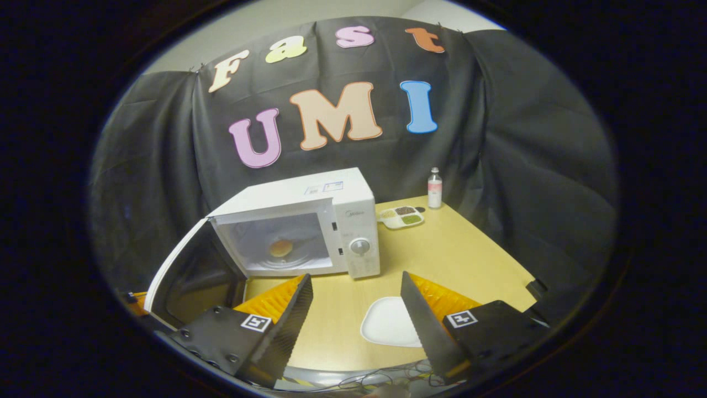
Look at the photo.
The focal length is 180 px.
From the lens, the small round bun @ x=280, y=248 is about 0.489m away.
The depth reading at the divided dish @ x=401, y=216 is 0.654m.
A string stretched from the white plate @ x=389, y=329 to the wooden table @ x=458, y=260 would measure 0.275m.
